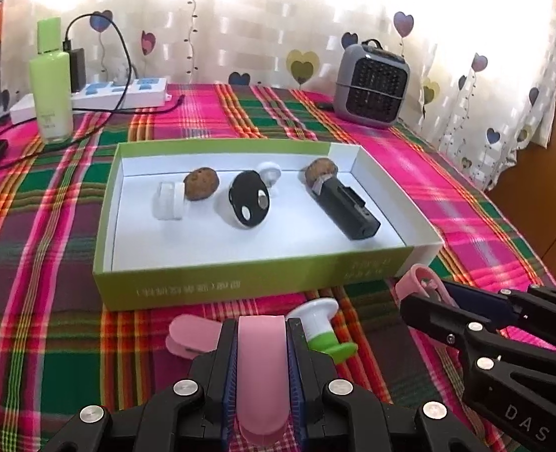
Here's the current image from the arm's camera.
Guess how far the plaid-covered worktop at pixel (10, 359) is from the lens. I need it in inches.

About 4.5 in

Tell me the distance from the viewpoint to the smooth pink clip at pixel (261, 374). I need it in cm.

About 9.6 cm

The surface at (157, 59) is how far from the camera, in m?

About 0.471 m

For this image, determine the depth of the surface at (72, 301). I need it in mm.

About 154 mm

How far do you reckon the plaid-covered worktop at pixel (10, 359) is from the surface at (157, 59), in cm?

About 52.6 cm

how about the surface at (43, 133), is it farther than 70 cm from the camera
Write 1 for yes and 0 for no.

0

